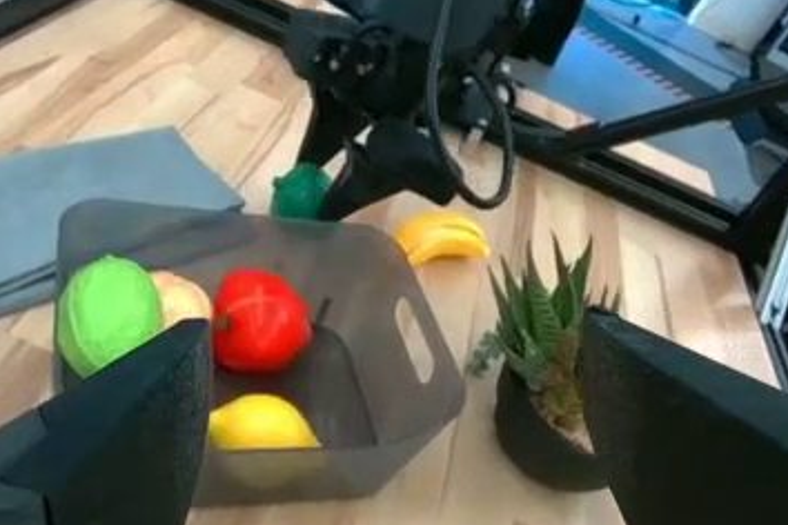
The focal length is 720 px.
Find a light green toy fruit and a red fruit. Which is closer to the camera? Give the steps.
Light green toy fruit: pixel (110, 305), depth: about 32.9 cm
Red fruit: pixel (259, 305), depth: about 39.9 cm
Depths: 32.9 < 39.9
Answer: light green toy fruit
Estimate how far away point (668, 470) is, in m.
0.081
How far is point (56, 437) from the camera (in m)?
0.068
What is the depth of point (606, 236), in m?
0.697
